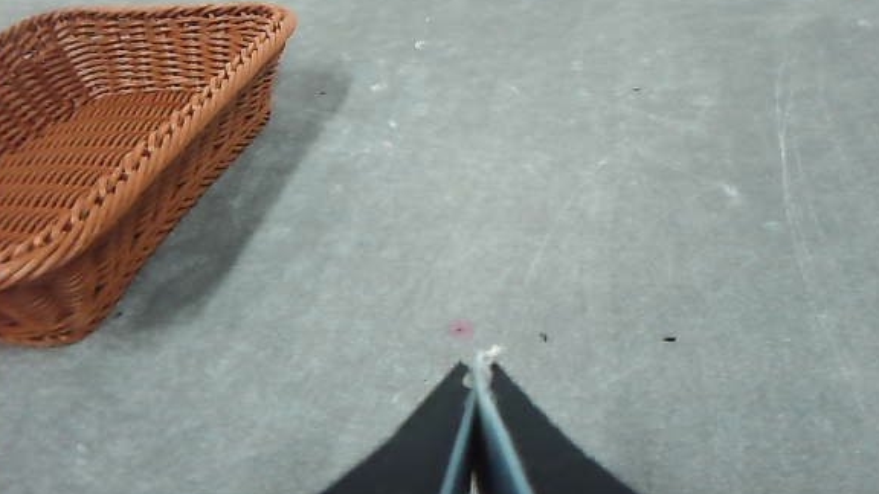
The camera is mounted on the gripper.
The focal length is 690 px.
Query: How far left or right of the fingertips is the brown wicker basket @ (122, 107), in meters? No need to be exact. Answer in JSON. Use signs: + is right.
Result: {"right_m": -0.25}
Query: Ignoring left-right and up-down, how far ahead of the fingers along the tool axis is the brown wicker basket @ (122, 107), in meters? No need to be exact. Answer in JSON.
Result: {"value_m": 0.36}
